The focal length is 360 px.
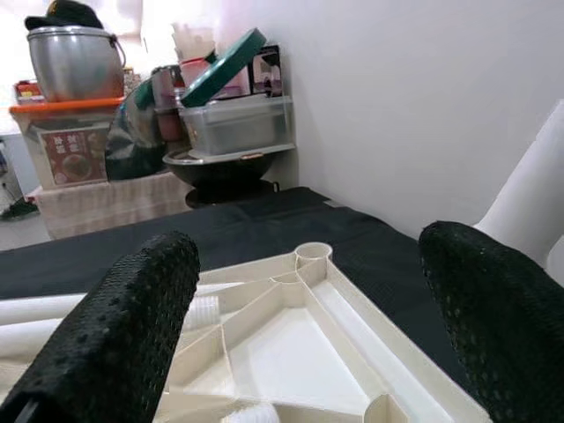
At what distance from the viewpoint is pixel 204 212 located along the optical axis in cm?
82.0

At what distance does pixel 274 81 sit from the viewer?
99.1cm

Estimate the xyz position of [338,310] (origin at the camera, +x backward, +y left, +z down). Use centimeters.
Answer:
(-41.4, -6.1, 11.7)

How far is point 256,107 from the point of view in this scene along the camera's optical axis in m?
0.945

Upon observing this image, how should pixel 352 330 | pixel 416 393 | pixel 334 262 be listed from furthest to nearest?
pixel 334 262, pixel 352 330, pixel 416 393

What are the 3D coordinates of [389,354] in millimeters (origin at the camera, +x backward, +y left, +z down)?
(-336, -97, 136)

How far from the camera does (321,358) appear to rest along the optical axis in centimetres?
36.1

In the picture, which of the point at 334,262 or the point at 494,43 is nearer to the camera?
the point at 494,43

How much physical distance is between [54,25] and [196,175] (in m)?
0.685

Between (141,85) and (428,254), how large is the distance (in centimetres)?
127.4

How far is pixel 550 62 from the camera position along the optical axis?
387 millimetres

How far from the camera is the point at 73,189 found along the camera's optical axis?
112.8 cm

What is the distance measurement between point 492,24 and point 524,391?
0.502 metres

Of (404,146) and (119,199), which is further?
(119,199)

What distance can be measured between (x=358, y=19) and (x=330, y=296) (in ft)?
1.686

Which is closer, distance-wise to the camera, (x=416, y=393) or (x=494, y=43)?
(x=416, y=393)

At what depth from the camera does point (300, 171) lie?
996 millimetres

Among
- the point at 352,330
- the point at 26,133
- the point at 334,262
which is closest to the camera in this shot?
the point at 352,330

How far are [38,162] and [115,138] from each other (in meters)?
0.242

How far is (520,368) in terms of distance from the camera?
65mm

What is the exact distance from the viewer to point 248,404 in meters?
0.281

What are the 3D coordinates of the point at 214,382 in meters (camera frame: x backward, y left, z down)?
(-0.323, 0.064, 0.157)

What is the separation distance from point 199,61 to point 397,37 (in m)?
0.780
